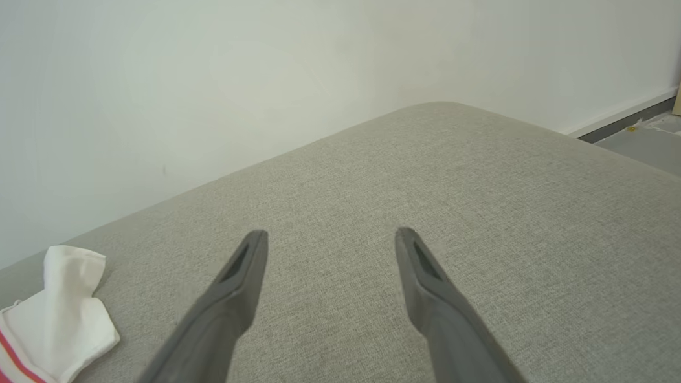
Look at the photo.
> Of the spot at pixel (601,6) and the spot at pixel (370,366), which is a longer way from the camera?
The spot at pixel (601,6).
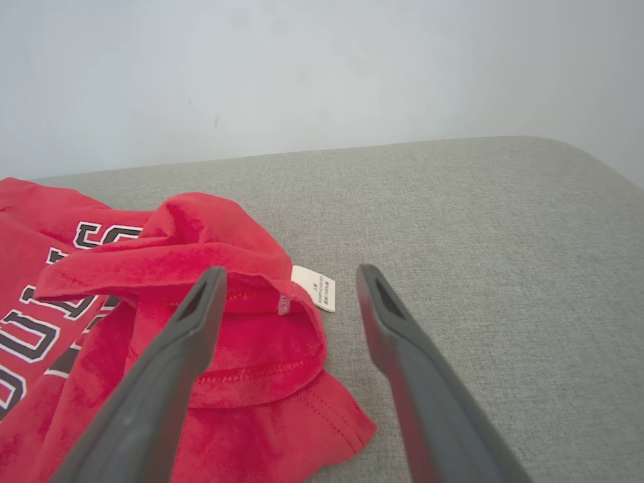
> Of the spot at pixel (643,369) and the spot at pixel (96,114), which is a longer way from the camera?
The spot at pixel (96,114).
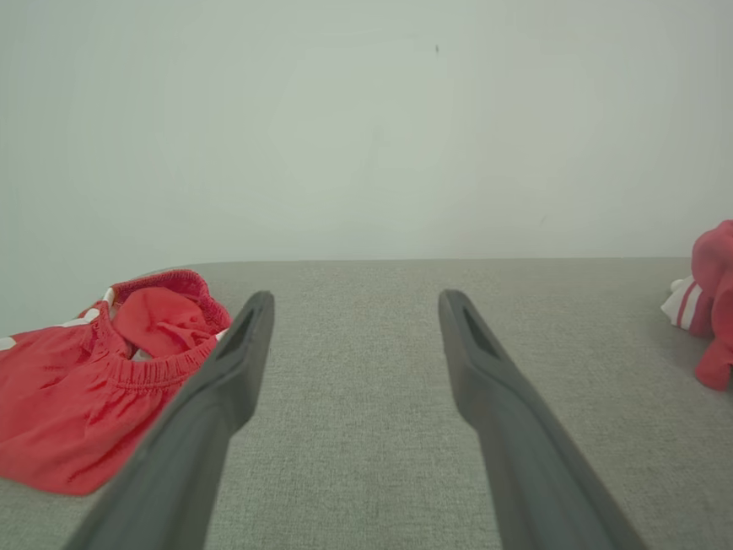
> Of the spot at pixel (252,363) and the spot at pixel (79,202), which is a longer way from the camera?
The spot at pixel (79,202).
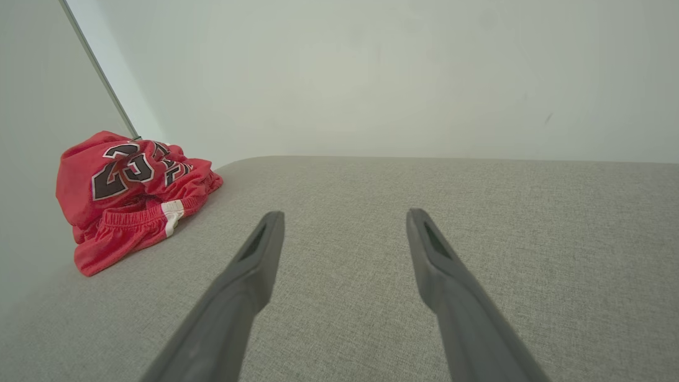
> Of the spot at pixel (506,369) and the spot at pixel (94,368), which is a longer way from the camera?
The spot at pixel (94,368).
